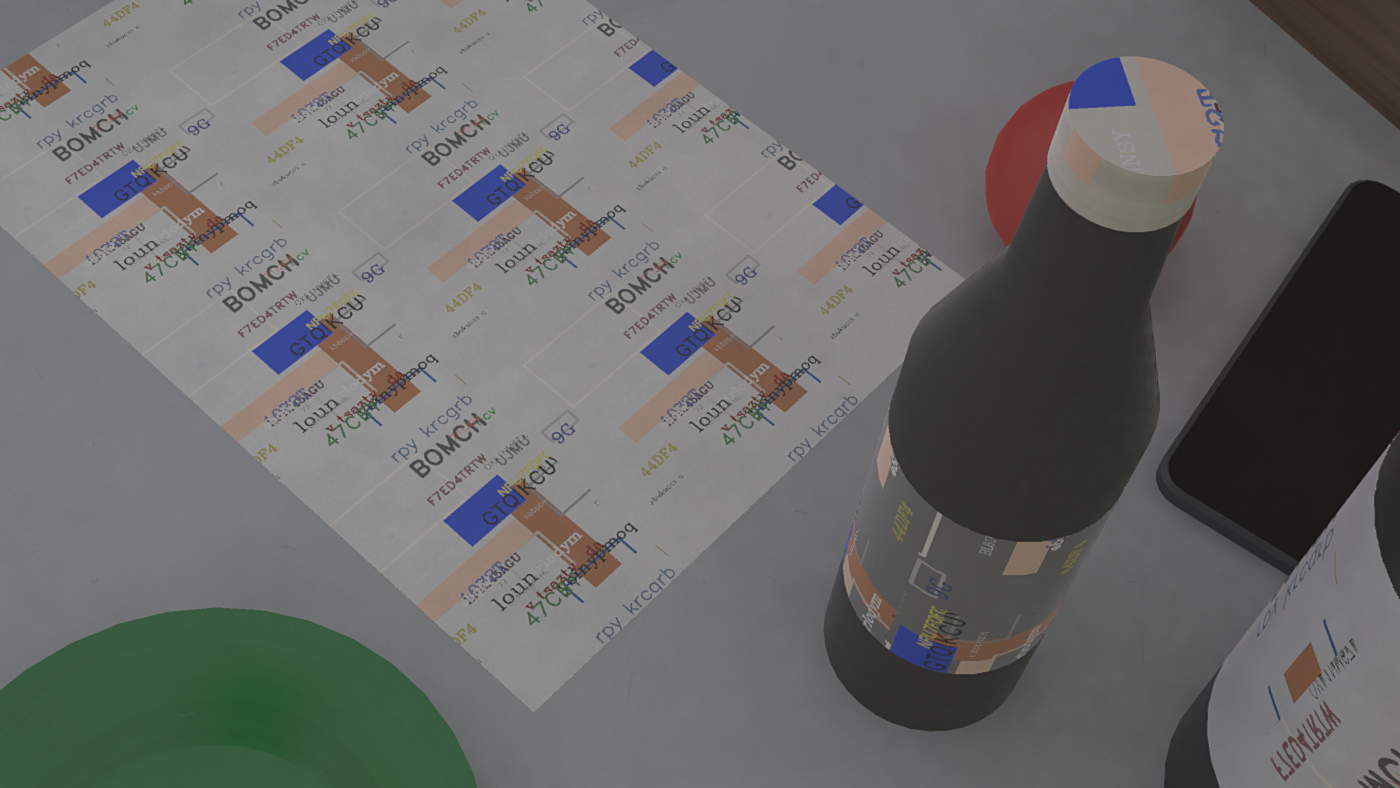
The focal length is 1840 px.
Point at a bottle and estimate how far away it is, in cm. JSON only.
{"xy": [1021, 412], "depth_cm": 40.1}
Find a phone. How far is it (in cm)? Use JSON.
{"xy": [1302, 392], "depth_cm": 59.3}
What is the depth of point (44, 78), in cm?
63.2
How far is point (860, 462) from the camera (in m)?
0.575
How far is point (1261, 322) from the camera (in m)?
0.608
